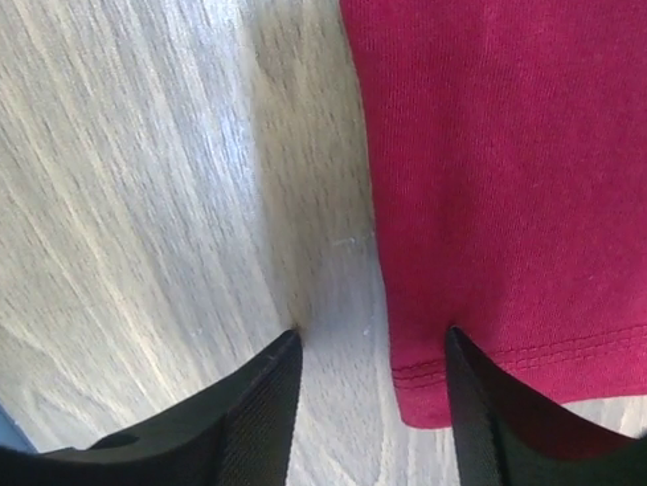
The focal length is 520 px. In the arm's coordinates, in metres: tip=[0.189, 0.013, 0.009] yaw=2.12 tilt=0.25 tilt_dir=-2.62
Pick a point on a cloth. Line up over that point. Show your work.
Cloth: pixel (589, 118)
Spot straight below the gripper: (370, 333)
Offset right in the picture ≈ 0.049 m
Offset up in the picture ≈ 0.065 m
Picture right, in the arm's axes = (cos(yaw), sin(yaw)) = (cos(2.12), sin(2.12)) = (-0.522, 0.853)
Picture up, in the arm's axes = (-sin(yaw), cos(yaw)) = (-0.853, -0.522)
Move = offset right · picture right + offset up · picture up = 0.049 · (-0.522, 0.853) + 0.065 · (-0.853, -0.522) = (-0.081, 0.008) m
Goal = tip + move = (0.189, 0.013) + (-0.081, 0.008) = (0.108, 0.021) m
Distance to move = √((-0.081)² + 0.008²) = 0.081 m
Lined up before the move (within 0.02 m)? 0.081 ≥ 0.02, so no
